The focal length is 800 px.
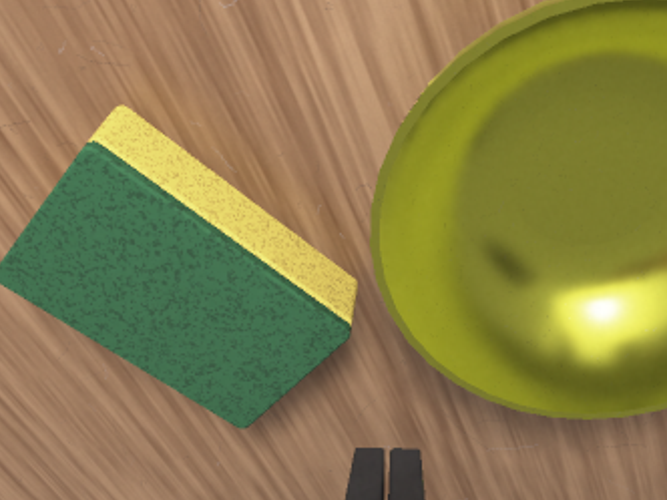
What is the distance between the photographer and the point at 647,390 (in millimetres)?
286

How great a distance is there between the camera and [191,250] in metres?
0.29

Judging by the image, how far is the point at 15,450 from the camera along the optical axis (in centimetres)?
40.8

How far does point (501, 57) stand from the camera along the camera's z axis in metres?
0.26

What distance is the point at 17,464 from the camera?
1.359 feet

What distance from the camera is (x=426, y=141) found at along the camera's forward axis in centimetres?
26.8

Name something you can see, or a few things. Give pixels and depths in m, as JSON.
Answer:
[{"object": "sponge", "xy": [179, 274], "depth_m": 0.294}, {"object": "bowl", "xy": [619, 201], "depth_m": 0.293}]
